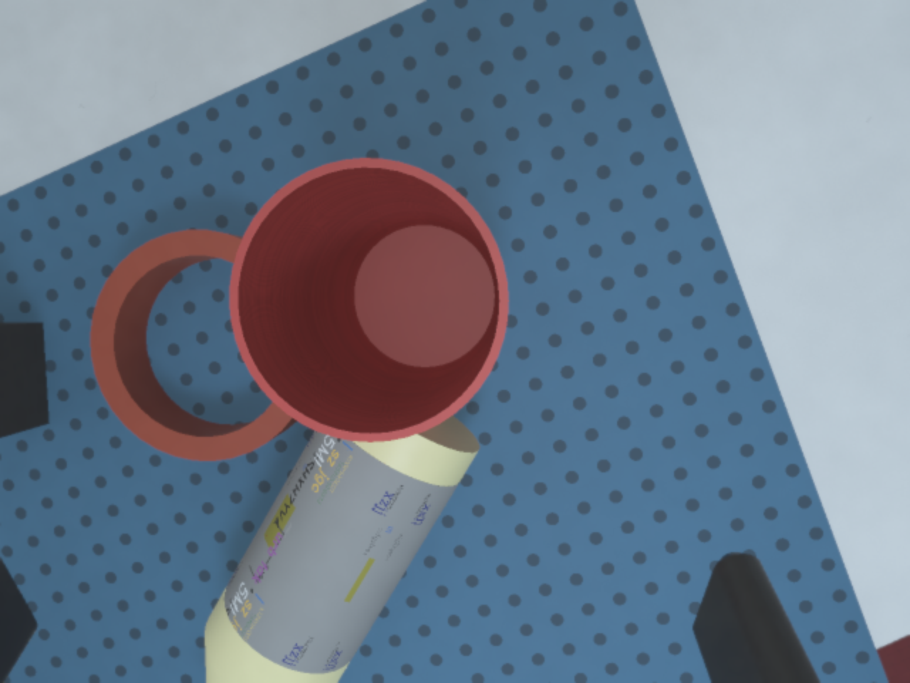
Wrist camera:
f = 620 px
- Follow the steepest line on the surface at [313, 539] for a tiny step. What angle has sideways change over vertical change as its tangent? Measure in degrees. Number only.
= 77
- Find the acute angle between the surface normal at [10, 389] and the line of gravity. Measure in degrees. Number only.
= 90
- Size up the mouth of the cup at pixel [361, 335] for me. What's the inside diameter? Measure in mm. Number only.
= 69
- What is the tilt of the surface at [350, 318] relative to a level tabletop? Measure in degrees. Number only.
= 85
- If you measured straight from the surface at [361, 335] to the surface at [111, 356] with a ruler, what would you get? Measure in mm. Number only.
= 105
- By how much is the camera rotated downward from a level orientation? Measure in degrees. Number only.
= 83
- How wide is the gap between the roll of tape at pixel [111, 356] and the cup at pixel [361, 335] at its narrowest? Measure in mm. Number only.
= 10
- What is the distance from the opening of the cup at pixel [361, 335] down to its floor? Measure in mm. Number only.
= 111
